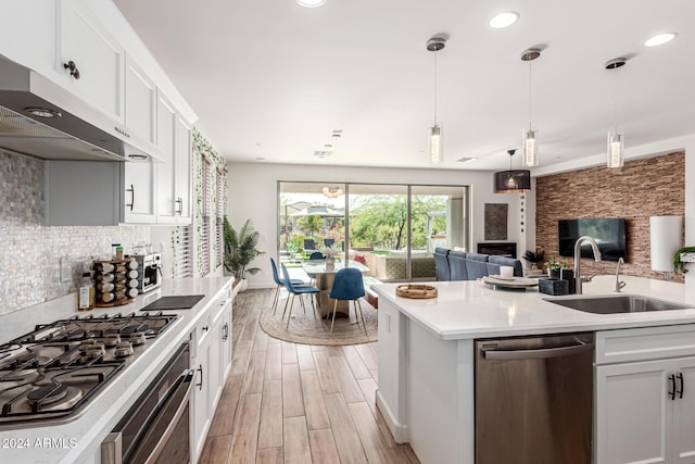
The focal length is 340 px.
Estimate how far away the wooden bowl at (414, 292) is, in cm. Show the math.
Endpoints: (395, 291), (437, 291)
True size ≈ 27.7 cm
Apparent size = 437 − 395 = 42 px
Depth = focal length × true size ÷ apparent size = 340 × 27.7 ÷ 42 = 224.2 cm
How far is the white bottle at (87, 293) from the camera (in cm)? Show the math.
Endpoints: (86, 271), (86, 310)
True size ≈ 21.7 cm
Apparent size = 310 − 271 = 39 px
Depth = focal length × true size ÷ apparent size = 340 × 21.7 ÷ 39 = 189.2 cm
